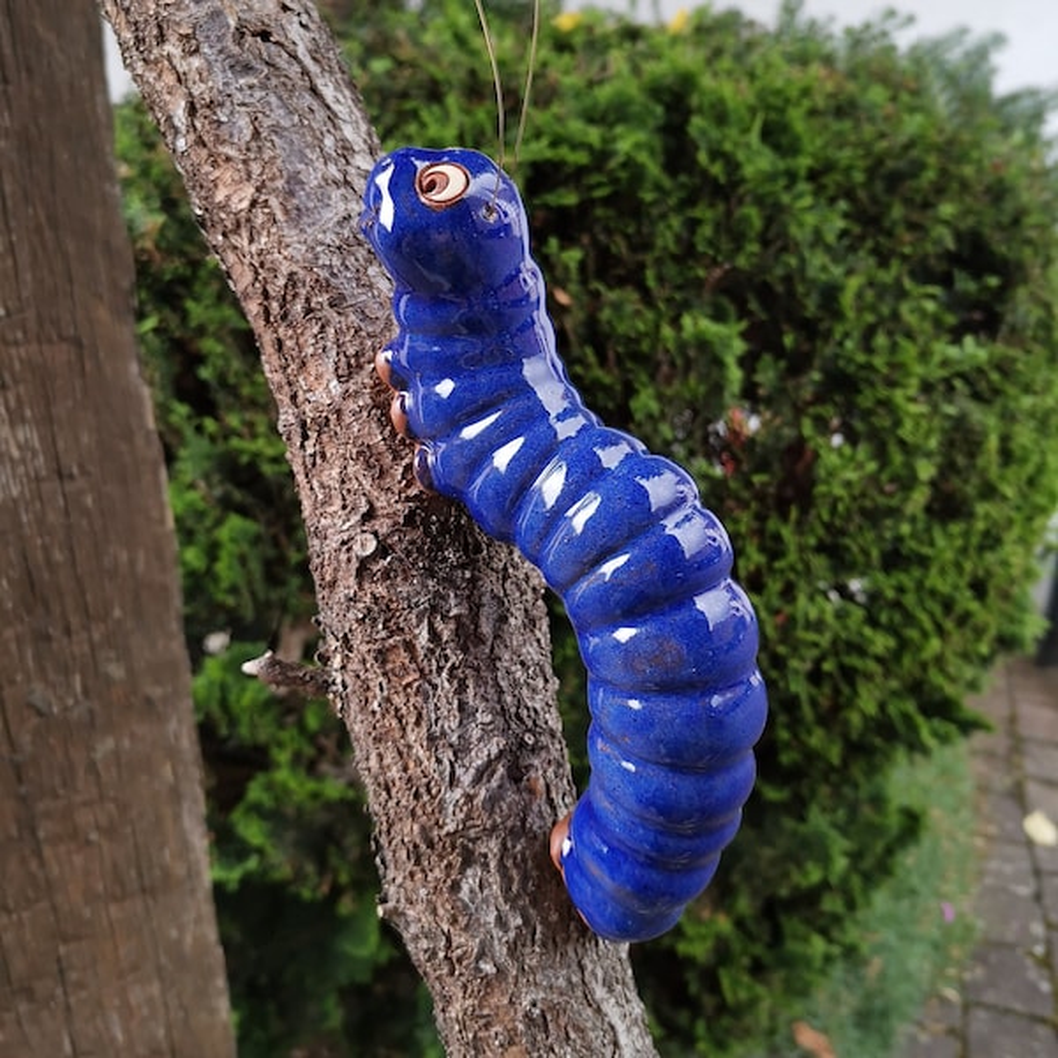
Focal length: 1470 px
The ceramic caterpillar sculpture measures 2.2 inches across.
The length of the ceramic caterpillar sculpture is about 9.8 inches.
